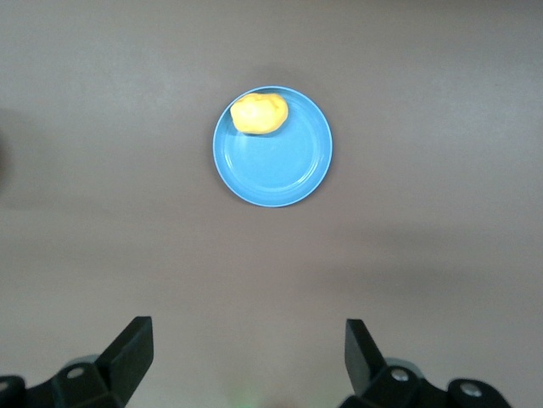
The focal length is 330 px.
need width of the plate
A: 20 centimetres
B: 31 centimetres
A
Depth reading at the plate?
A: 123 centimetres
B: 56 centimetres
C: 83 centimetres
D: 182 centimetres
B
